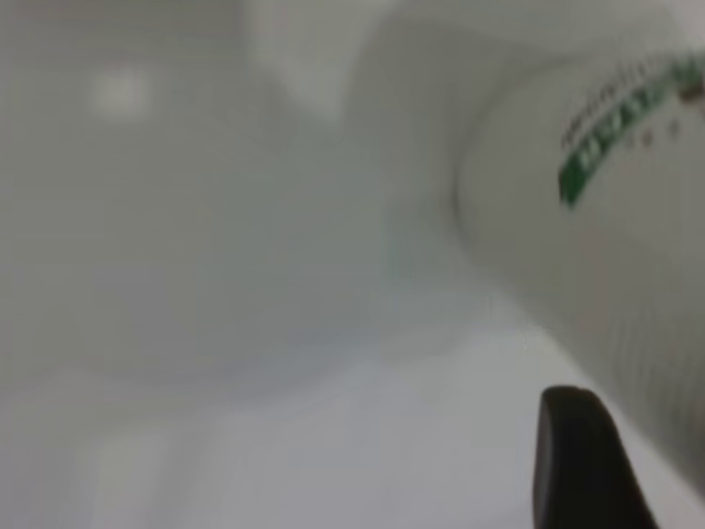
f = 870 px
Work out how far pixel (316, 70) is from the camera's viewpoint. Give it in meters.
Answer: Roughly 0.201 m.
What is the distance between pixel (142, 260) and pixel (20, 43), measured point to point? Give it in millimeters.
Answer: Roughly 53 mm.
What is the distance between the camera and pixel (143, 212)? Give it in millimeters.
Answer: Roughly 200 mm.
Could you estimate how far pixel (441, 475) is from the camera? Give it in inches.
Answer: Roughly 9.6 in.
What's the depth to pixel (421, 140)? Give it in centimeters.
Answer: Roughly 21.3 cm.
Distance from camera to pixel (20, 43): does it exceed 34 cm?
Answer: No.
